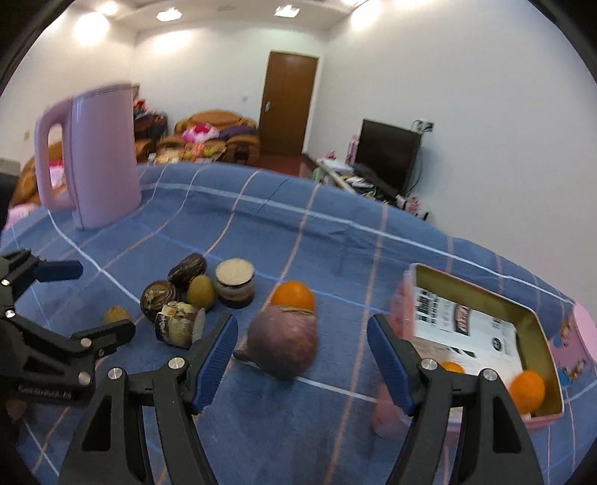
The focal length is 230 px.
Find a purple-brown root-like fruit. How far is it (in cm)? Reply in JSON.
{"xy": [284, 341], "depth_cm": 12.4}
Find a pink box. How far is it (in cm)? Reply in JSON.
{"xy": [485, 336], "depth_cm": 18.7}
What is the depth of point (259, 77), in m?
3.054
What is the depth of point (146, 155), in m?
2.456
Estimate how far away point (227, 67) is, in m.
2.780
